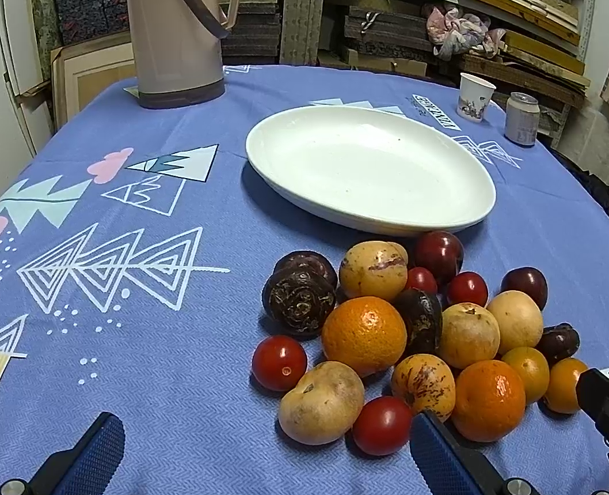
Of the two, point (88, 71) and point (280, 430), the one nearest the camera is point (280, 430).
Of the two, point (286, 279) and point (517, 89), the one nearest the camera is point (286, 279).
Of the two, point (433, 62) and point (225, 19), the one nearest the camera is point (225, 19).
Point (488, 79) sits 4.3ft from the camera.
Point (225, 19) and point (280, 430) sit about 2.0ft from each other.
